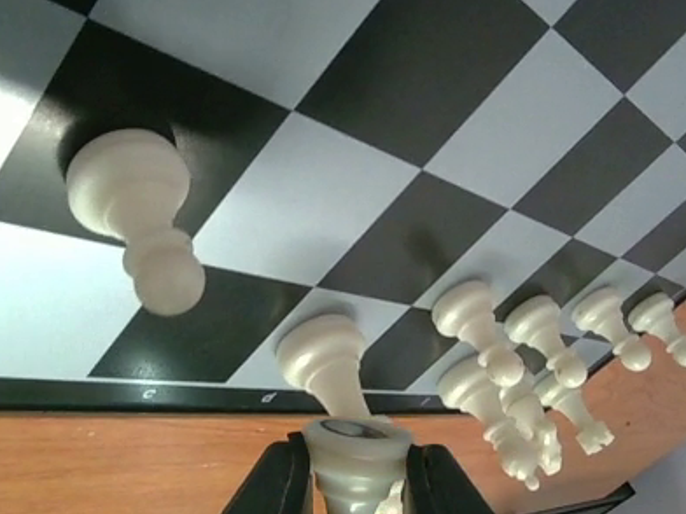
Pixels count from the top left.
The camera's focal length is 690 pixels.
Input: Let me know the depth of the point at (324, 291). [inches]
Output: 5 inches
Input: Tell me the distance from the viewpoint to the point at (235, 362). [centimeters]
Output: 14 centimeters
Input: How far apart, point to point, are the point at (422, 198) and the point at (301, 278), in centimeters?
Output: 3 centimeters
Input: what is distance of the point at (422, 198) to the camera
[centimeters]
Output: 13 centimeters
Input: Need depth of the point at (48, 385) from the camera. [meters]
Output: 0.12 meters
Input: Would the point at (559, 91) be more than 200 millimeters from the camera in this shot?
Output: no
